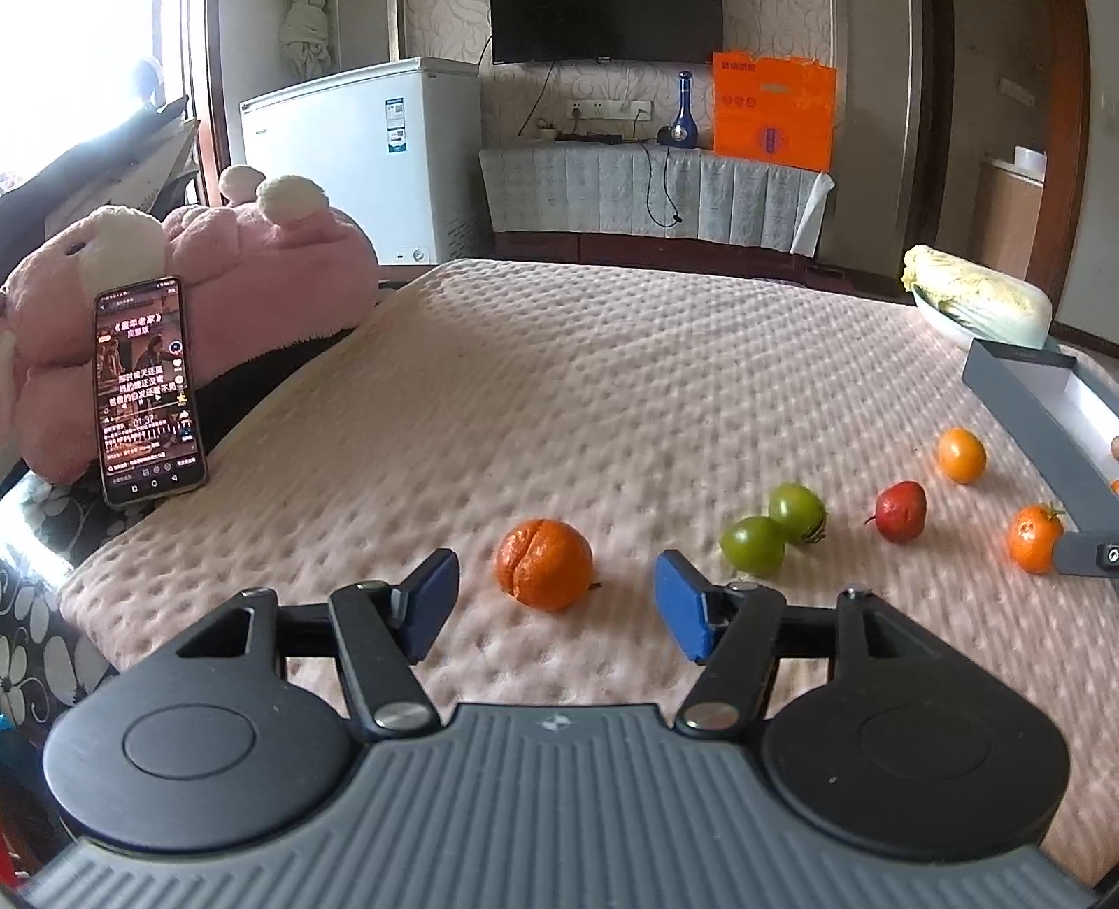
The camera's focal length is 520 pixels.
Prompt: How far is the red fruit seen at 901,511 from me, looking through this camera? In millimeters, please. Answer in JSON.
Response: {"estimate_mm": 220}

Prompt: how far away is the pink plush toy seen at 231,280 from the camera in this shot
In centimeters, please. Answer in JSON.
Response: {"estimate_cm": 32.6}

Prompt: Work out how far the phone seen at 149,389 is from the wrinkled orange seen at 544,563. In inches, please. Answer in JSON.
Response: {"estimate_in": 11.5}

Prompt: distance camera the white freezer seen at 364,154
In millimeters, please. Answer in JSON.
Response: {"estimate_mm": 1536}

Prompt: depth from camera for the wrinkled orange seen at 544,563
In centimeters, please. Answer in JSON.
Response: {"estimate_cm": 20.2}

